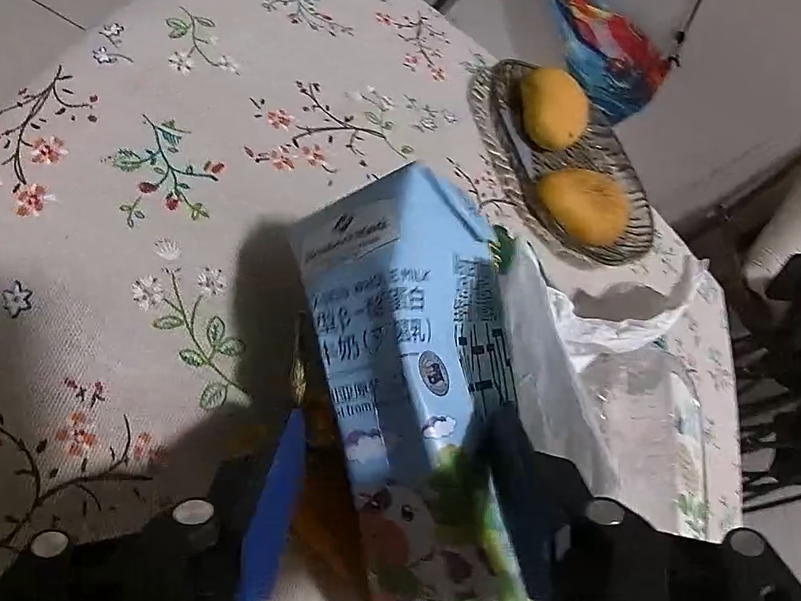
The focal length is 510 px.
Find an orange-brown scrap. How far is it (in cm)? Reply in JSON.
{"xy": [320, 519], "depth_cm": 12.5}
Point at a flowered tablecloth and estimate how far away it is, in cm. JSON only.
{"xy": [71, 266], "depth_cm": 11.7}
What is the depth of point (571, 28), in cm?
89.5
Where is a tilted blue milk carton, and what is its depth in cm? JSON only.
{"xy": [397, 331], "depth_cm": 10.4}
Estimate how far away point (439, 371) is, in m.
0.107
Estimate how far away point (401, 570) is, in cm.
10.4
